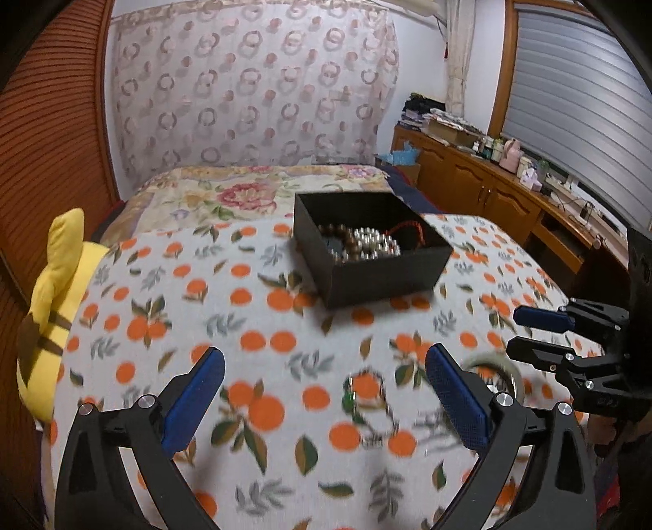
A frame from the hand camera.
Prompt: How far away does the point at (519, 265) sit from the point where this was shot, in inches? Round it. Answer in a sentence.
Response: Seen from the camera, the point at (519, 265) lies at a depth of 13 in.

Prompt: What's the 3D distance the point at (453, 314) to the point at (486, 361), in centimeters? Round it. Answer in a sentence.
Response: The point at (453, 314) and the point at (486, 361) are 8 cm apart.

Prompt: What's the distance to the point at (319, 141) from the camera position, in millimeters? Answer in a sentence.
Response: Measured from the camera, the point at (319, 141) is 1878 mm away.

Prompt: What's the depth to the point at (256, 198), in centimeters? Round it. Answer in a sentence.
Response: From the viewpoint of this photo, the point at (256, 198) is 99 cm away.

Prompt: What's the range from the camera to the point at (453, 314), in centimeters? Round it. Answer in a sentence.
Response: The point at (453, 314) appears at a camera distance of 24 cm.

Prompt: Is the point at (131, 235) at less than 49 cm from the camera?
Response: no

